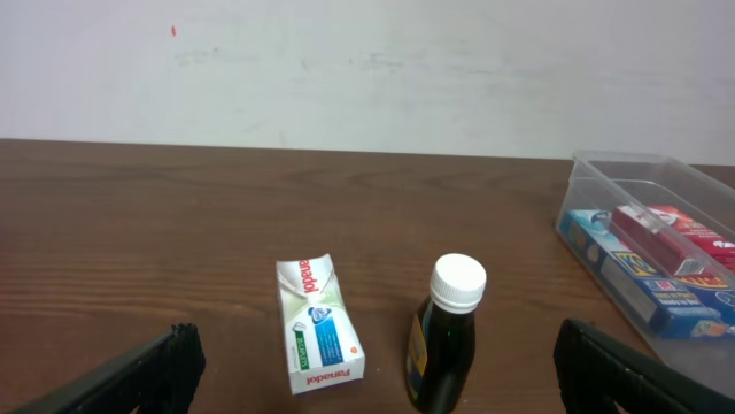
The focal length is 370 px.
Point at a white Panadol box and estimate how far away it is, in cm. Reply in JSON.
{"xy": [325, 355], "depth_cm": 24.8}
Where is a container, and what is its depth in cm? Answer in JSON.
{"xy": [634, 182], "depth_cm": 43.0}
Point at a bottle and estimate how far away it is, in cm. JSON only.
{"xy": [440, 355], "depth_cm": 22.1}
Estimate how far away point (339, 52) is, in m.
0.534
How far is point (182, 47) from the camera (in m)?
0.515
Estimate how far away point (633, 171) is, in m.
0.423
